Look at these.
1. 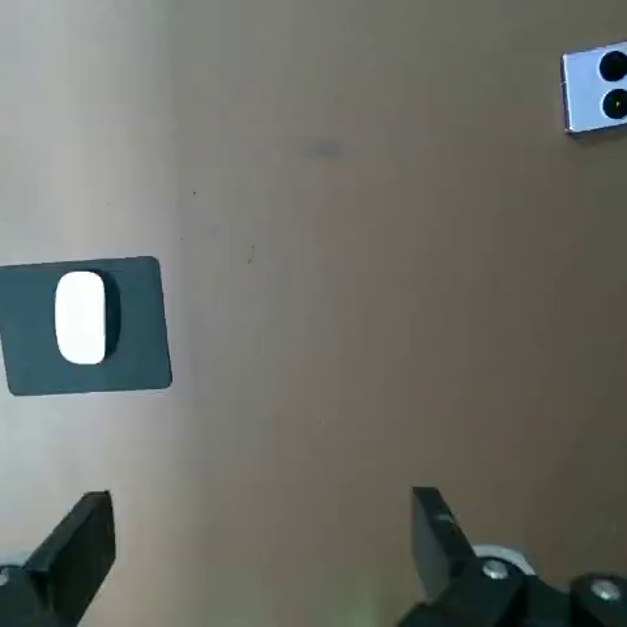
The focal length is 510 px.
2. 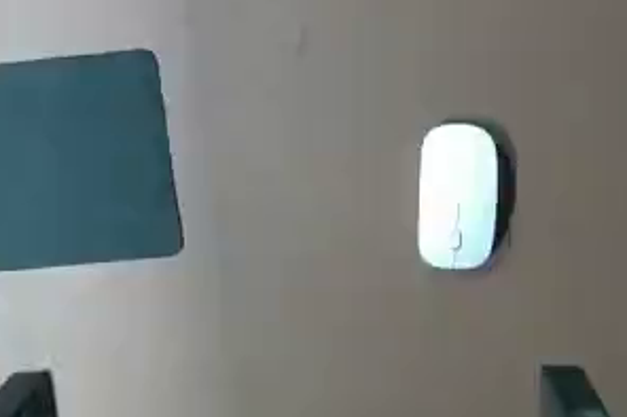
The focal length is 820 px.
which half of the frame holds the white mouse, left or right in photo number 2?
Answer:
right
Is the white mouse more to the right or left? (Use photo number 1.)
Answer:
left
